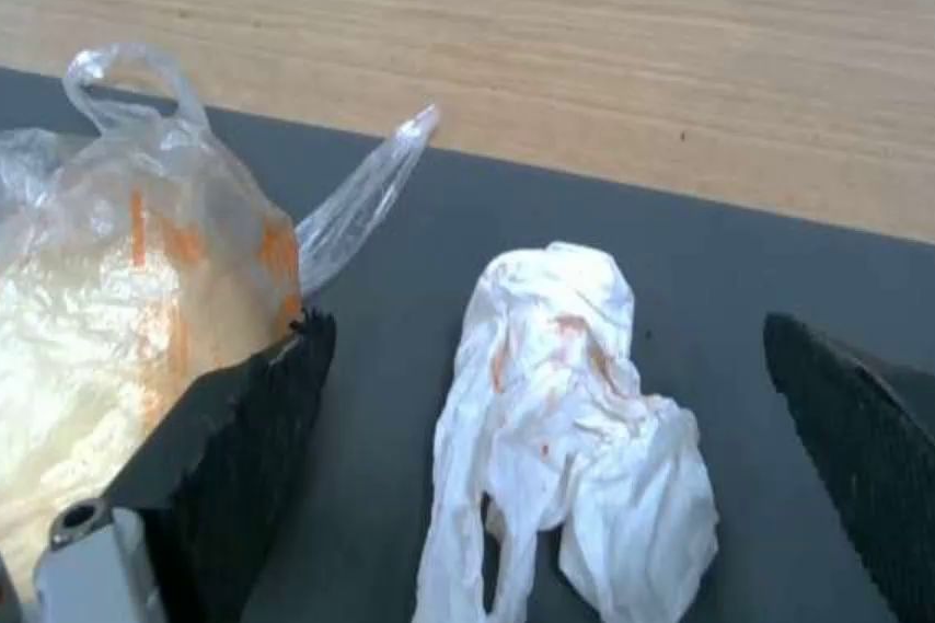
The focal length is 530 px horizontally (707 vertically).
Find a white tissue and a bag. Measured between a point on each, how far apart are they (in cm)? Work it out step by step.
White tissue: pixel (547, 426), depth ≈ 12.2 cm
Bag: pixel (147, 267), depth ≈ 10.8 cm
Offset in the image plane ≈ 8.7 cm
Depth offset = 12.2 - 10.8 = 1.4 cm
Distance = sqrt(offset in the image plane^2 + depth offset^2) = sqrt(8.7^2 + 1.4^2) = 8.8 cm
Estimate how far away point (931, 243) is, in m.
0.194
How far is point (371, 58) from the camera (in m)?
0.248
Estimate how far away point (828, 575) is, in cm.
13.2
